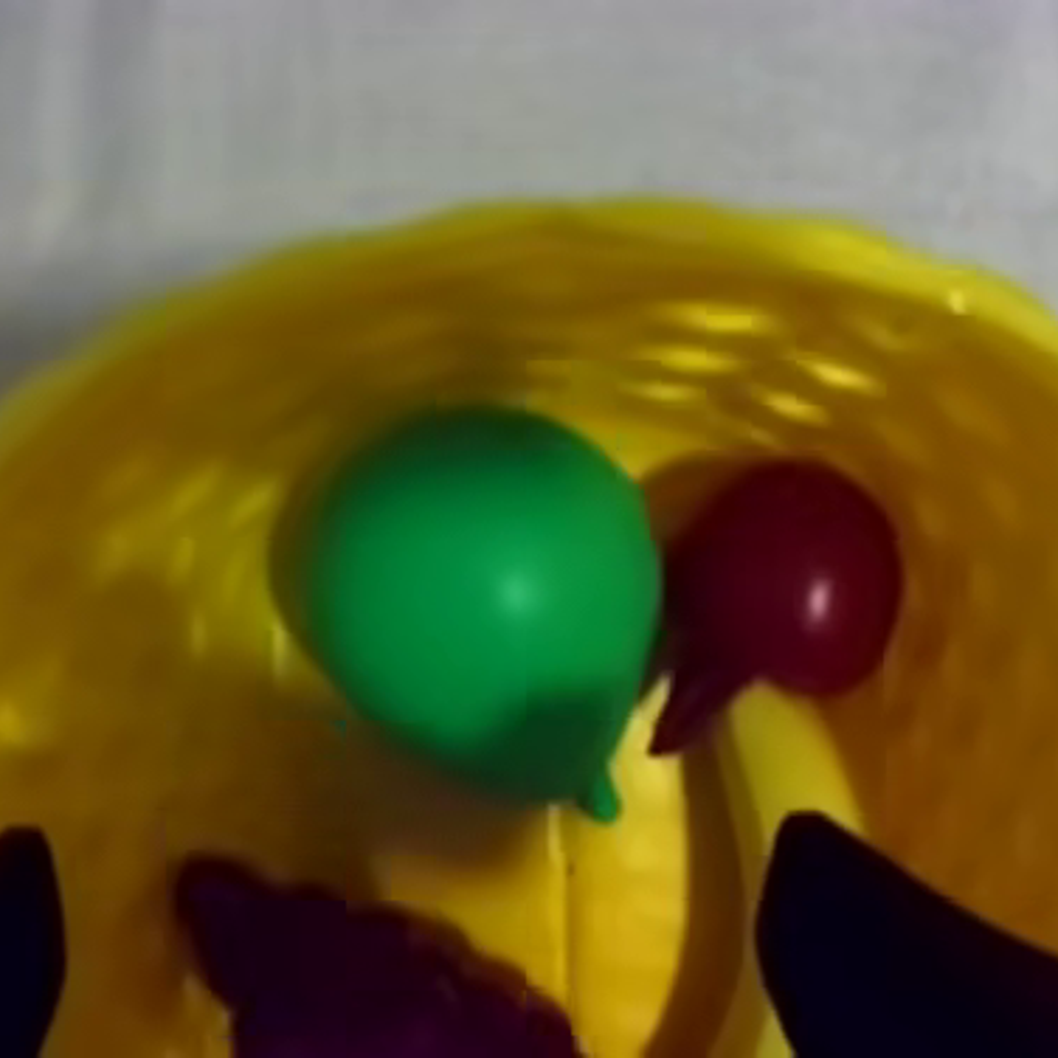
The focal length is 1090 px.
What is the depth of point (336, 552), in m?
0.20
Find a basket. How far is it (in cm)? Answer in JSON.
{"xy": [572, 237], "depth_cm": 14.7}
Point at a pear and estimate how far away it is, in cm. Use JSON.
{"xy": [488, 592], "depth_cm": 19.0}
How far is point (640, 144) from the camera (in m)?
0.24
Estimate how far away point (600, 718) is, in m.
0.20
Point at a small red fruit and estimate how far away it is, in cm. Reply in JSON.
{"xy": [789, 578], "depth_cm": 20.6}
